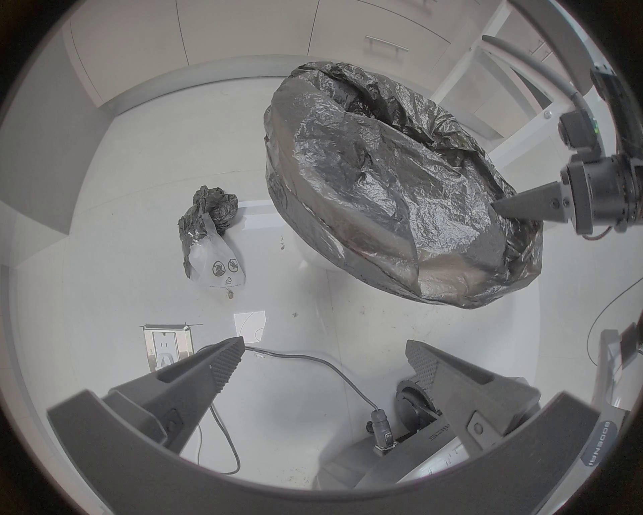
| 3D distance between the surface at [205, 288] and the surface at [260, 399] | 239 mm |
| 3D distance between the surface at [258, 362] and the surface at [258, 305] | 108 mm |
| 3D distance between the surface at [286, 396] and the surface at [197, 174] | 516 mm |
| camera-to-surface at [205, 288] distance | 286 mm |
